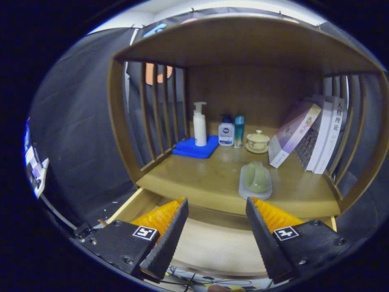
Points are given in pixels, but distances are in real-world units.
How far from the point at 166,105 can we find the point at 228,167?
29.6 centimetres

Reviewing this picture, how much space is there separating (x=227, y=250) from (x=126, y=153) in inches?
14.37

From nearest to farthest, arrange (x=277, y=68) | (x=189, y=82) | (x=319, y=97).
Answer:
1. (x=319, y=97)
2. (x=277, y=68)
3. (x=189, y=82)

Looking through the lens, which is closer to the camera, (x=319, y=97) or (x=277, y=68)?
(x=319, y=97)

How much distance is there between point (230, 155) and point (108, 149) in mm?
951

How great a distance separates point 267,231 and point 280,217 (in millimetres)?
24

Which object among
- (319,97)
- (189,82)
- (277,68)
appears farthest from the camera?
(189,82)

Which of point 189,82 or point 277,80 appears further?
point 189,82

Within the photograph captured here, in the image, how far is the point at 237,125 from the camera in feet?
1.460

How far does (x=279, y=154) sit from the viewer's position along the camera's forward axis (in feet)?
1.021

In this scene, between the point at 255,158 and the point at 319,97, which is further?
the point at 255,158

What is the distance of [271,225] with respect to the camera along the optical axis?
72mm

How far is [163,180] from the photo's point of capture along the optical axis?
341mm

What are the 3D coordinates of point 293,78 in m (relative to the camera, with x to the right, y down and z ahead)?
(0.320, -0.279, 0.304)

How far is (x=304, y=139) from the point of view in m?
0.324

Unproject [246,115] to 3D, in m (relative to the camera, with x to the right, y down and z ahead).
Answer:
(0.187, -0.130, 0.451)

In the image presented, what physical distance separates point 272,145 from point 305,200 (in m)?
0.246

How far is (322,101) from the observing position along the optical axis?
7.61 inches

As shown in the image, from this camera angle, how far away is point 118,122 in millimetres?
263

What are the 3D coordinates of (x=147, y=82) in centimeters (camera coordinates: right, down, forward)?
(-38.2, -55.1, 86.7)

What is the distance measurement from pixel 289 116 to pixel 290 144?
15.2 cm

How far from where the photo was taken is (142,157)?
1.201 m

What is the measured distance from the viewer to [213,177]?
0.333 metres
